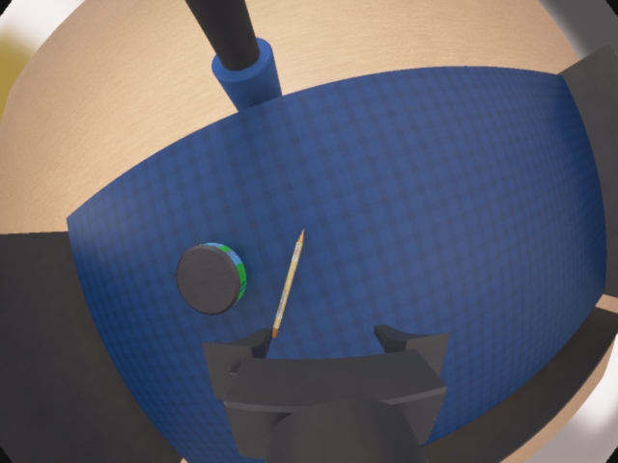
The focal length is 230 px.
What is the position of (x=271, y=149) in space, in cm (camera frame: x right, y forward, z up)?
(-4.6, 27.4, 10.2)

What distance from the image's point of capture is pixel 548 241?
0.27m

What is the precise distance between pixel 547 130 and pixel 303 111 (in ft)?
1.63

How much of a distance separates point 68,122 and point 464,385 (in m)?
2.65

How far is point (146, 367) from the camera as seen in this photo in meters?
0.29

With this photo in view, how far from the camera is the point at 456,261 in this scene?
0.907 feet

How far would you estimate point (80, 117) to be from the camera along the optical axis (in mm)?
1031

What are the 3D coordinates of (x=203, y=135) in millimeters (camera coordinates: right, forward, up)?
(-142, 274, 129)

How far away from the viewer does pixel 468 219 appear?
0.27 meters

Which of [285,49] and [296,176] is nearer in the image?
[296,176]

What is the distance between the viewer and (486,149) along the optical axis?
271 millimetres

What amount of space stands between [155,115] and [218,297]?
1.33 metres

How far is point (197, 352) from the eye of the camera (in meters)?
0.28

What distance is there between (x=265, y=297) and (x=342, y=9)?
1683 mm

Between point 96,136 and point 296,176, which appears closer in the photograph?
point 296,176

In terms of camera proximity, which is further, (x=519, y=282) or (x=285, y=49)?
(x=285, y=49)

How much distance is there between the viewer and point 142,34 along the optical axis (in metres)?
1.01
